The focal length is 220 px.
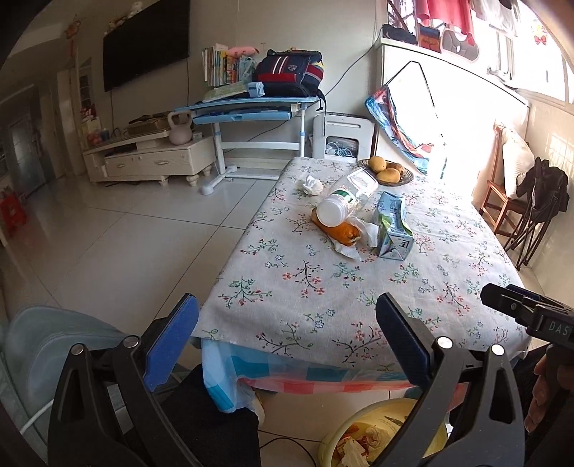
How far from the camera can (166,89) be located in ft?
4.480

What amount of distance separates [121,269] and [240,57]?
4.666 feet

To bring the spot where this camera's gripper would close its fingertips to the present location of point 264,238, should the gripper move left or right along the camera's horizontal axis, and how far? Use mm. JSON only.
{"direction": "left", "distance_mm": 30}

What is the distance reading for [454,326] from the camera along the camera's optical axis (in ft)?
0.603

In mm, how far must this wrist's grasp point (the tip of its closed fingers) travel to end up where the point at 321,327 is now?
100

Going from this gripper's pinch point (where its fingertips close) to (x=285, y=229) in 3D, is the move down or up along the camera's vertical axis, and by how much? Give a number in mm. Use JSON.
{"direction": "up", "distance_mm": 41}

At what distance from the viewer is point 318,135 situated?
1.203 meters

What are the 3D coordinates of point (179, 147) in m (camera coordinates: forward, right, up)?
(1.278, -0.712, 0.574)

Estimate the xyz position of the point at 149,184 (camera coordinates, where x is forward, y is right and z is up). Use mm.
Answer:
(1542, -1118, 403)

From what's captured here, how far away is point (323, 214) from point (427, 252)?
17.6 centimetres

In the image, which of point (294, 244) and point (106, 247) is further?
point (106, 247)

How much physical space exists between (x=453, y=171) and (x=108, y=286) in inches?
78.88

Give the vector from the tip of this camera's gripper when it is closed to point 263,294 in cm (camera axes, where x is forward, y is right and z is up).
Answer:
(10.5, -2.5, -3.2)

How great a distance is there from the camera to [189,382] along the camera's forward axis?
0.747 ft

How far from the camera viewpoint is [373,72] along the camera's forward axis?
106.2 cm

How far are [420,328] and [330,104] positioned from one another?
4.932ft

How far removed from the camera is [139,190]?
146.6cm

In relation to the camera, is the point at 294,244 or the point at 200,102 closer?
the point at 294,244

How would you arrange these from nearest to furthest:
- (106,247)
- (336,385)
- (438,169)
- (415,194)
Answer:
1. (336,385)
2. (415,194)
3. (106,247)
4. (438,169)

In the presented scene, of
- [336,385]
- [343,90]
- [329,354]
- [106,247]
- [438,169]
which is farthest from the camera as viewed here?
[343,90]

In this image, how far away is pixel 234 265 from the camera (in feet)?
0.888

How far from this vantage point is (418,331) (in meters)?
0.071

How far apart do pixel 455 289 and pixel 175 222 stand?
1.227m

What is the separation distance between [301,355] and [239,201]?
45.45 inches

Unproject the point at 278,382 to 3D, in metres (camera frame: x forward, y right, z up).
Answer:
(0.317, -0.012, -0.253)

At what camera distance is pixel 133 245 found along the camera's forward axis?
0.963 meters

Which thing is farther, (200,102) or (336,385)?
(200,102)
